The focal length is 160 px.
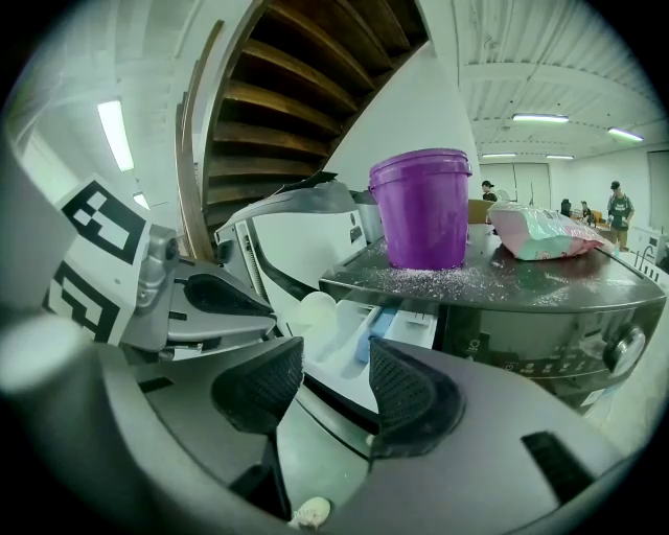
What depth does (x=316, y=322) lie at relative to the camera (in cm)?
19.6

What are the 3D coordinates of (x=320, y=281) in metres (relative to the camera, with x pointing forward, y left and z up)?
(0.276, 0.027, -0.033)

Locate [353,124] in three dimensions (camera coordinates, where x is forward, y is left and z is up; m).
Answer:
(1.286, -0.183, 1.381)

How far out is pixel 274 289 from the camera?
22.41 inches

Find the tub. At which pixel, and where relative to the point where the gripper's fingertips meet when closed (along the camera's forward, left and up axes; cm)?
(423, 206), offset (8.1, -12.4, 12.8)

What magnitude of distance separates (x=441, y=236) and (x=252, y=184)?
167.9 centimetres

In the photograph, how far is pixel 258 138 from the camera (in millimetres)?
932

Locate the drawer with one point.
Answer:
[355,328]

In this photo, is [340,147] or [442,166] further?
[340,147]

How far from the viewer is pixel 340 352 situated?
185 millimetres

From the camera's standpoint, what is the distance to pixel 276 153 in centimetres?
119.8

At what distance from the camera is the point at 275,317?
0.515 ft

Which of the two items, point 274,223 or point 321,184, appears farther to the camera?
point 321,184

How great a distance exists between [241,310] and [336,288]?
154 millimetres

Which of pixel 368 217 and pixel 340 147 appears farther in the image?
pixel 340 147

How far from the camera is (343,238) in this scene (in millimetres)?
562

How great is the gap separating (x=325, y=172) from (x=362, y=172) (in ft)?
3.472

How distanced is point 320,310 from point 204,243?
1417 mm

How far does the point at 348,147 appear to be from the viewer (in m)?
1.423
